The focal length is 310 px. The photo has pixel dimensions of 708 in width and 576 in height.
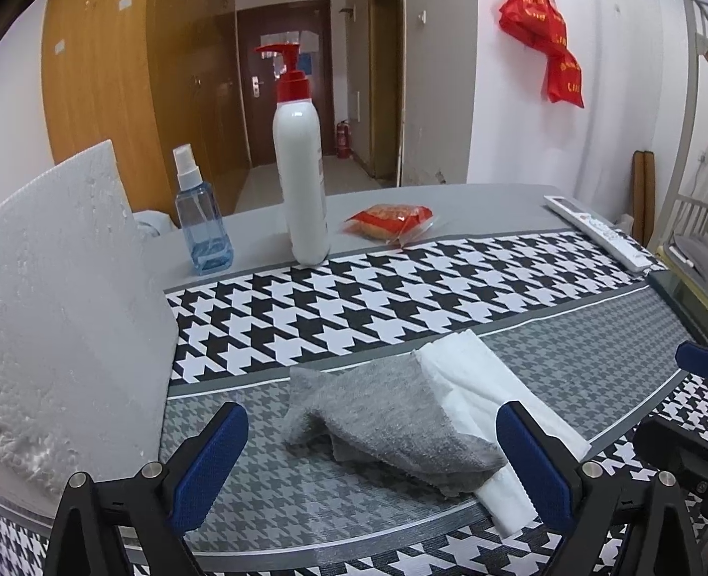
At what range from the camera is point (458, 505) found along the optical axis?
0.384 ft

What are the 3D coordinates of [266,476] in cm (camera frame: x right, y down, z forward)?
(-4.8, 9.7, 13.6)

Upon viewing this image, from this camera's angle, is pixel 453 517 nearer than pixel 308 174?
Yes

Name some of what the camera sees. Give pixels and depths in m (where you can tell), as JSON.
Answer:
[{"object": "white foam block", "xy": [63, 327]}, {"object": "crumpled grey towel", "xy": [394, 418], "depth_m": 0.113}, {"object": "red snack packet", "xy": [394, 222], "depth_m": 0.300}, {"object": "white pump bottle", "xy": [301, 182], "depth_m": 0.235}, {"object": "folded white cloth", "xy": [489, 392], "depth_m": 0.150}, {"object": "blue spray bottle", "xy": [201, 217], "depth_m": 0.261}]

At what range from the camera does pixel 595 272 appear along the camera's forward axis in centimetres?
26.3

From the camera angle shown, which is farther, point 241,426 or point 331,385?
point 331,385

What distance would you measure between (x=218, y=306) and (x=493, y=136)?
1.33m

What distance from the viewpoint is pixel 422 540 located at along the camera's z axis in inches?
4.13

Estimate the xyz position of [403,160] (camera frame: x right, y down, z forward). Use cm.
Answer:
(32.3, -86.6, 194.6)

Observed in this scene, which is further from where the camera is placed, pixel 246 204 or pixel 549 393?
pixel 246 204

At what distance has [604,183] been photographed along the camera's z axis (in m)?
1.35

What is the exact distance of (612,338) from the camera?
0.19 meters

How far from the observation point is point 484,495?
0.11 m

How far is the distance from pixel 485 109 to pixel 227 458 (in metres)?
1.39

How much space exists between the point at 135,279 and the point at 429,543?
0.22 metres

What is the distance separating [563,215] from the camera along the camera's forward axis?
35.9 centimetres

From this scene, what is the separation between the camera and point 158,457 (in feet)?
0.46

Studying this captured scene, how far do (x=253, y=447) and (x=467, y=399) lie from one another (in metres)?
0.12
